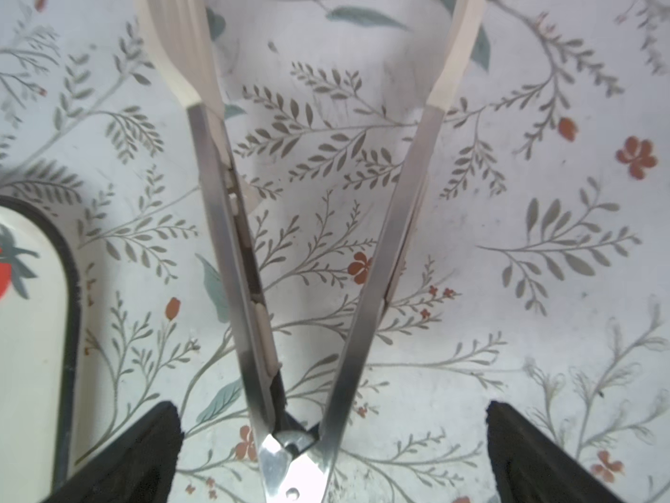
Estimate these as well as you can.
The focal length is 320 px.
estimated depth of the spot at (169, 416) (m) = 0.10
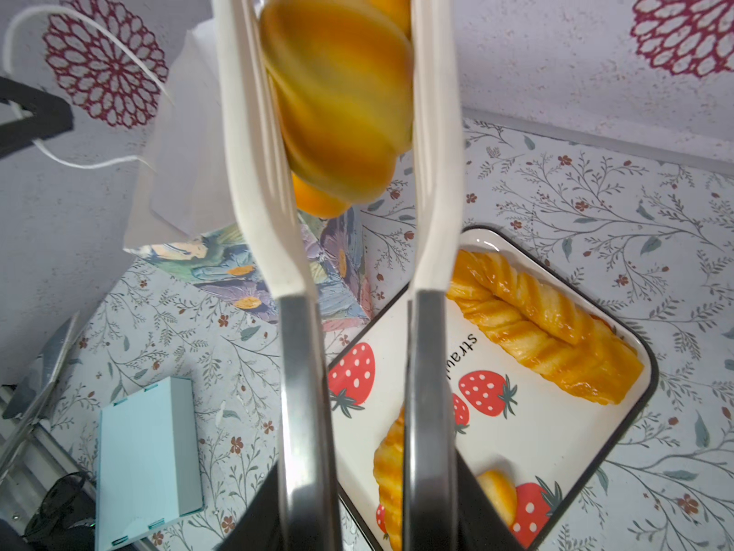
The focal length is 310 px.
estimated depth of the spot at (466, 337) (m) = 0.39
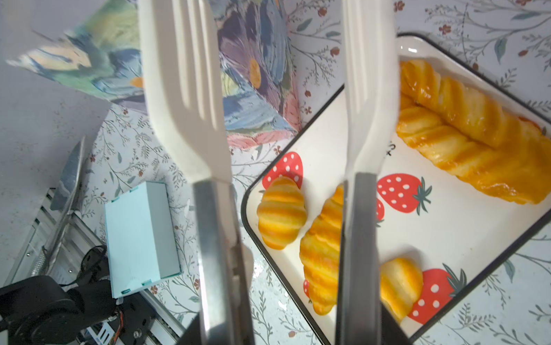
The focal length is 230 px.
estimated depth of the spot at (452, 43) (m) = 0.28
